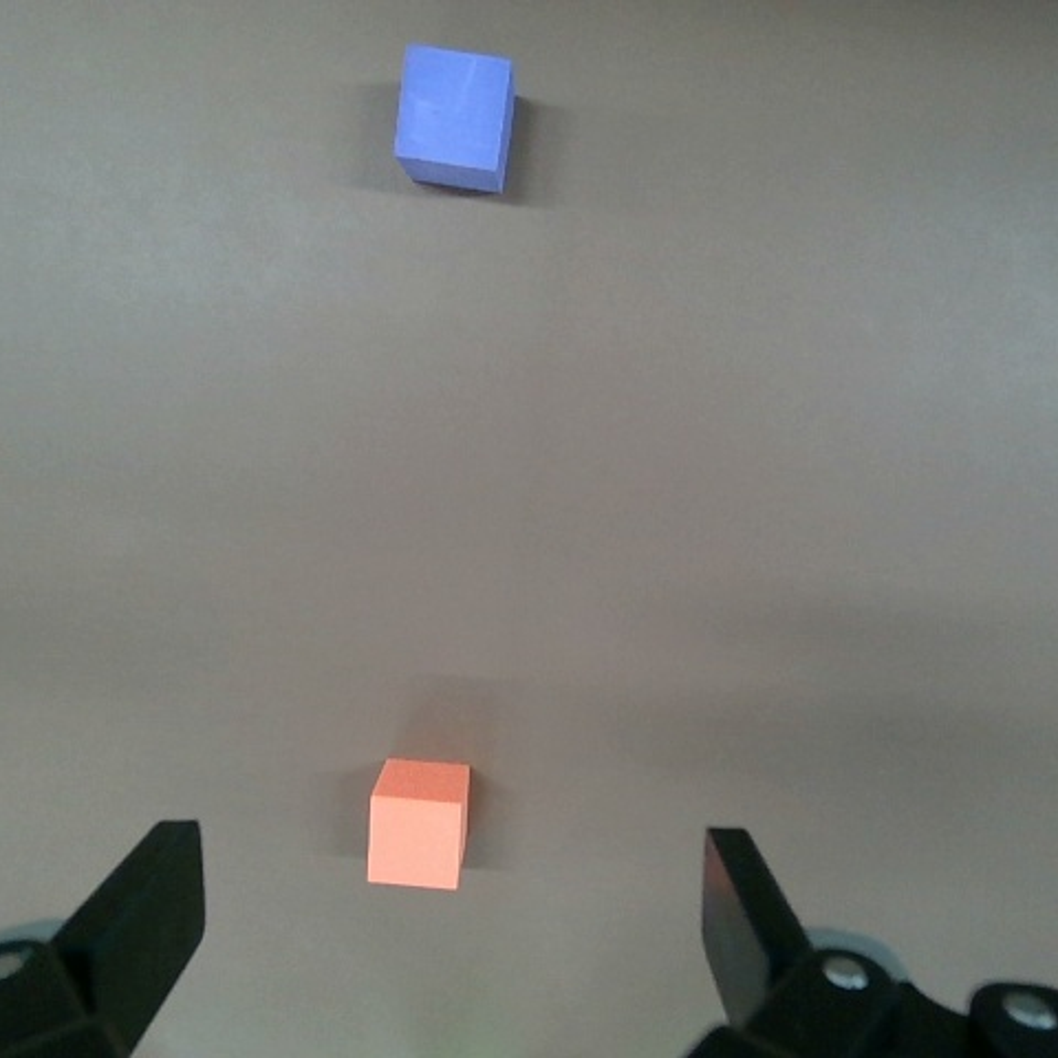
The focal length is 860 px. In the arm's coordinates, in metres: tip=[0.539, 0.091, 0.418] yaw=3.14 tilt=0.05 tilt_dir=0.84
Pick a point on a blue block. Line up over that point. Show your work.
Blue block: pixel (459, 93)
Where the gripper would land: (517, 522)
Gap right in the image ≈ -0.027 m
Gap up in the image ≈ 0.255 m
Image right, in the arm's axes = (cos(yaw), sin(yaw)) = (cos(3.14), sin(3.14)) = (-1.000, 0.002)
Image up, in the arm's axes = (-sin(yaw), cos(yaw)) = (-0.002, -1.000)
Move = gap right · image right + gap up · image up = -0.027 · (-1.000, 0.002) + 0.255 · (-0.002, -1.000) = (0.026, -0.255) m
Goal = tip + move = (0.539, 0.091) + (0.026, -0.255) = (0.565, -0.164) m
Distance to move = √(0.026² + (-0.255)²) = 0.256 m
Lined up already (within 0.02 m)? 0.256 ≥ 0.02, so no
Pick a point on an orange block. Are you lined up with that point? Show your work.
Orange block: pixel (419, 794)
Where the gripper would land: (517, 522)
Gap right in the image ≈ -0.067 m
Gap up in the image ≈ -0.176 m
Image right, in the arm's axes = (cos(yaw), sin(yaw)) = (cos(3.14), sin(3.14)) = (-1.000, 0.002)
Image up, in the arm's axes = (-sin(yaw), cos(yaw)) = (-0.002, -1.000)
Move = gap right · image right + gap up · image up = -0.067 · (-1.000, 0.002) + (-0.176) · (-0.002, -1.000) = (0.067, 0.176) m
Goal = tip + move = (0.539, 0.091) + (0.067, 0.176) = (0.606, 0.267) m
Distance to move = √(0.067² + 0.176²) = 0.188 m
Lined up (within 0.02 m)? 0.188 ≥ 0.02, so no
